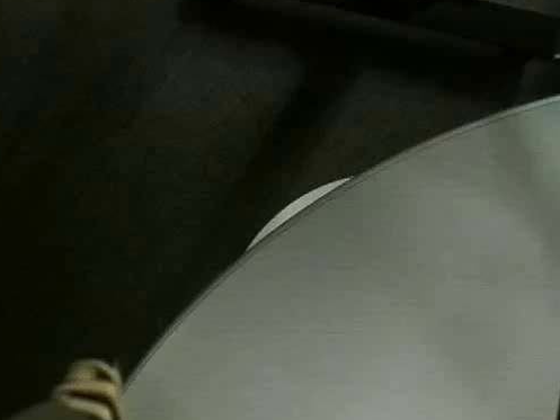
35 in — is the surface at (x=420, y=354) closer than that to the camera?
yep
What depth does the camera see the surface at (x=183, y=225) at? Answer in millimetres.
about 1705 mm
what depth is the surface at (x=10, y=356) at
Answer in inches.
about 68.3 in
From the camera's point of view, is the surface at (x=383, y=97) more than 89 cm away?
yep
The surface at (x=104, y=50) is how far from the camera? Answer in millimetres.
about 1656 mm
